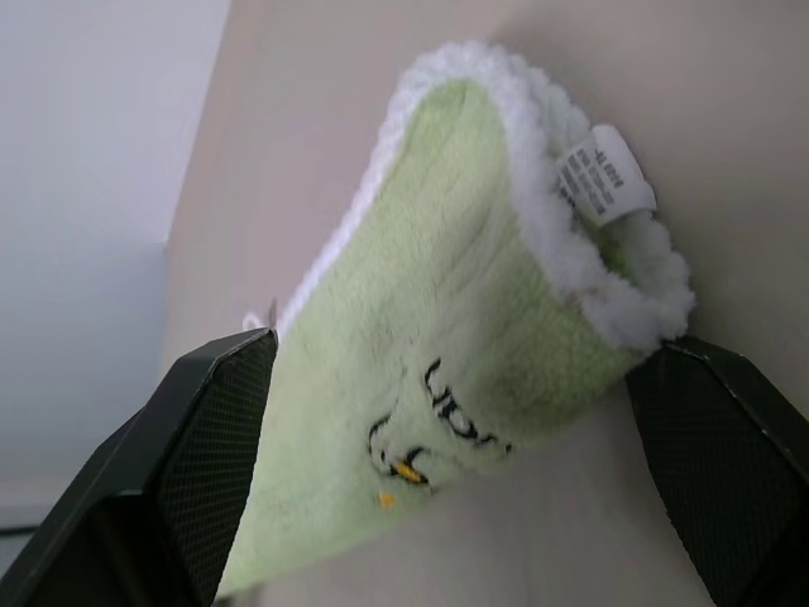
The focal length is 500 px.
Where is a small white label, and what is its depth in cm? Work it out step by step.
Location: (607, 183)
Endpoints: (567, 200), (636, 162)
Apparent size = √((636 - 567)² + (200 - 162)²) = 79 px
Real size ≈ 1.4 cm
Depth = focal length × real size / apparent size = 500 × 1.4 / 79 = 8.9 cm
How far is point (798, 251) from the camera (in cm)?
7.4
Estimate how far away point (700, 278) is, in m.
0.082
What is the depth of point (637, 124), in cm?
9.3
